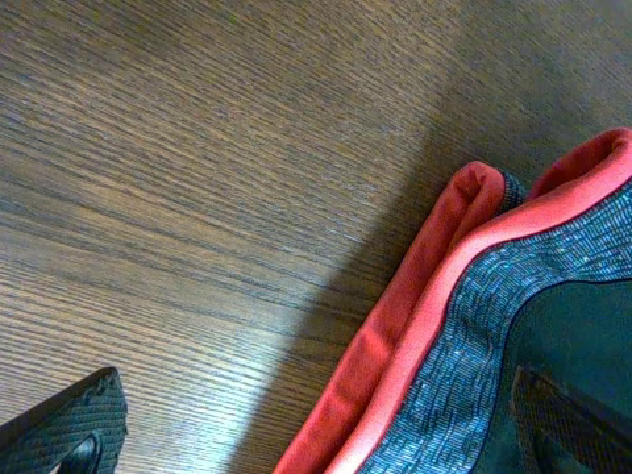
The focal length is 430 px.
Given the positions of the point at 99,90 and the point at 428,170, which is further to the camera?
the point at 428,170

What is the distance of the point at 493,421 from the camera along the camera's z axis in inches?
5.71

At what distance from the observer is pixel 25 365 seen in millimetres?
128

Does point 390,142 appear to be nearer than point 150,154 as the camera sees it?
No

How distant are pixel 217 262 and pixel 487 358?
97mm

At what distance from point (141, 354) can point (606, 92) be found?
0.207m

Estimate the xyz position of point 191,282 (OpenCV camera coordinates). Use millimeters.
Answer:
(-40, 15, 138)

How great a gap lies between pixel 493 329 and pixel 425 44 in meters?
0.104

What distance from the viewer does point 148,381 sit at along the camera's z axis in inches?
5.50

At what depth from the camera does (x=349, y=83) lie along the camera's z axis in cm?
14.2

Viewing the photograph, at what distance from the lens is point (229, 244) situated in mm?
140

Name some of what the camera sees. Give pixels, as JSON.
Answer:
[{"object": "red-edged band", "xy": [557, 250]}]

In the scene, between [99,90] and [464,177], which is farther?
[464,177]

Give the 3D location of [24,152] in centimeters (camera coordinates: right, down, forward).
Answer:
(-8.0, -2.3, 11.8)

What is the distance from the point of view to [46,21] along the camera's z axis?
11.5 cm

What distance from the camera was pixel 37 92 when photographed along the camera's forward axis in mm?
117

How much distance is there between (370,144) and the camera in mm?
148

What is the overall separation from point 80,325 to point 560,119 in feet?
0.625
